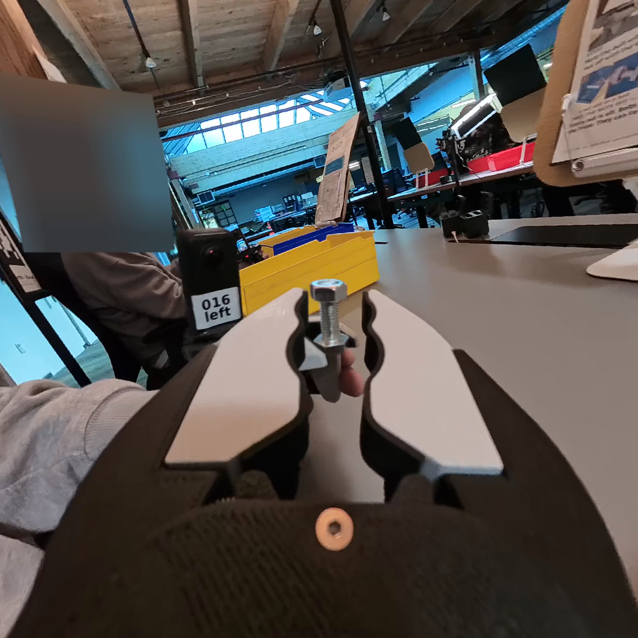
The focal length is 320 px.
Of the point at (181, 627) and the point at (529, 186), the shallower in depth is the point at (181, 627).
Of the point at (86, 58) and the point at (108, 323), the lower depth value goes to the point at (108, 323).
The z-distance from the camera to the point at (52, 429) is twenty-nine centimetres.
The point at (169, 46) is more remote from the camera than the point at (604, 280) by three hundred ninety-six centimetres.
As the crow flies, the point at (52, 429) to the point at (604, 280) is sixty centimetres.
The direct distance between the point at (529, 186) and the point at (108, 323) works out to two hundred twenty-nine centimetres.
